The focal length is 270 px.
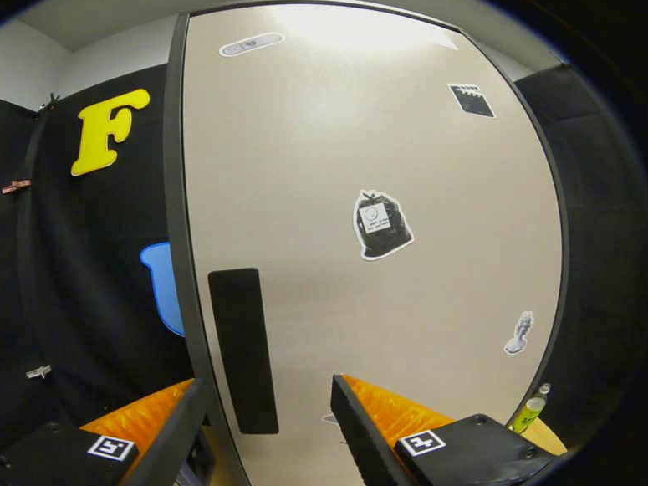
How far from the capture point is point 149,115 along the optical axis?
0.555m

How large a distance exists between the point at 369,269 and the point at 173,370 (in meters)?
0.643

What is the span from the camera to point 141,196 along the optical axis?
552 mm

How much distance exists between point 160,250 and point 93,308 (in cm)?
27.2

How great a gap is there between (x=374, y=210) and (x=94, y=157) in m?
0.750

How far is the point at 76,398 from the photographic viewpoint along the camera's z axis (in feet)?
1.451

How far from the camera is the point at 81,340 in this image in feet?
1.575

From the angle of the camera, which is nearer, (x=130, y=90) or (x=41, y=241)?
(x=41, y=241)

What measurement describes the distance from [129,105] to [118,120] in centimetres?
6.2

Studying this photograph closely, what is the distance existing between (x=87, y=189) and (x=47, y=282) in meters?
0.329

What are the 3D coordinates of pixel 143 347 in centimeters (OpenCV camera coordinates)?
(-44.7, 30.1, 53.4)

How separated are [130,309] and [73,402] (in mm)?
495

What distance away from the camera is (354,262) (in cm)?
19.2

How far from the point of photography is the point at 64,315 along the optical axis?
1.538 ft

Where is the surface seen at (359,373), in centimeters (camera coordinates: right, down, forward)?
(3.3, 11.5, 19.3)

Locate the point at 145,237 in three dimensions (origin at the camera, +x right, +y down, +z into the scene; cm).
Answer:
(-41.9, -2.5, 55.4)

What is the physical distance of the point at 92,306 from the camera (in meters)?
0.499

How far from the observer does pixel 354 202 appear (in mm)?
193

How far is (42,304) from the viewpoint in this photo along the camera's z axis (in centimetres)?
44.1
